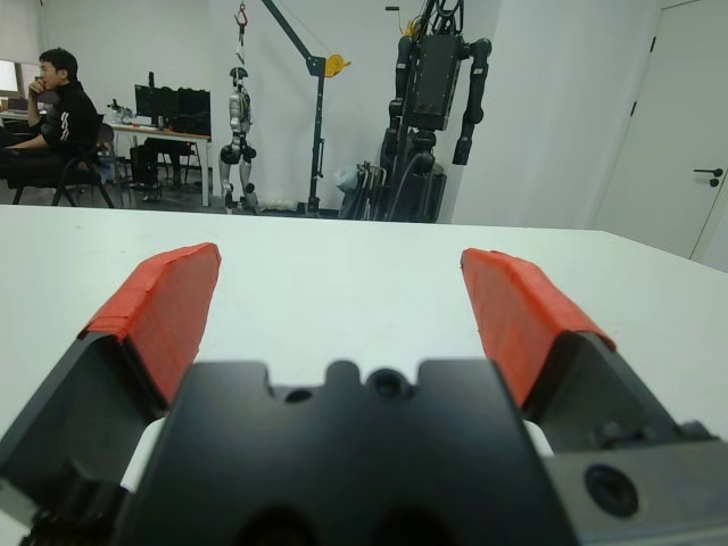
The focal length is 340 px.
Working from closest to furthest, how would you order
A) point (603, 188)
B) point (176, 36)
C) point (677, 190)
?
point (677, 190) < point (603, 188) < point (176, 36)

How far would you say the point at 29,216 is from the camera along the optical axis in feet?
1.512

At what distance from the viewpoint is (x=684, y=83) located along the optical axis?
2.211m

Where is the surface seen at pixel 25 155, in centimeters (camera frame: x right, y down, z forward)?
(-219.0, -90.6, 231.3)

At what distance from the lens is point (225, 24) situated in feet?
9.976

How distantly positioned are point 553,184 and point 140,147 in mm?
3958

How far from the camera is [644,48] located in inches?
96.58

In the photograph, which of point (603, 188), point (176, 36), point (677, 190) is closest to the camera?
point (677, 190)

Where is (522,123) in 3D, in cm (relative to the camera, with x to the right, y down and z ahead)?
(139.2, -125.6, 263.2)

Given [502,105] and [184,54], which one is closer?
[502,105]

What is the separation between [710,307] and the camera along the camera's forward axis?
44.8cm

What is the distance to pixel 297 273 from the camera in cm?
37.8

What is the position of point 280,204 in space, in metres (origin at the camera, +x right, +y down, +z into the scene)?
(-0.652, -0.865, 3.606)

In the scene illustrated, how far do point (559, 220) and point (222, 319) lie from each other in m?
3.310

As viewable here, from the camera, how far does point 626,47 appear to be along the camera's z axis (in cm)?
245.3

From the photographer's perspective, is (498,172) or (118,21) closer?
(498,172)

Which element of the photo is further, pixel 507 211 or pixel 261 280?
pixel 507 211

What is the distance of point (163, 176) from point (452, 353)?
4322 mm

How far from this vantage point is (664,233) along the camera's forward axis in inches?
91.17

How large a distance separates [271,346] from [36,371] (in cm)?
13.5

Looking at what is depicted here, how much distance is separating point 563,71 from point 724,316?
2.892m

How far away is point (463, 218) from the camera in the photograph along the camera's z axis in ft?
9.445

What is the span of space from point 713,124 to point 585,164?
2.635ft
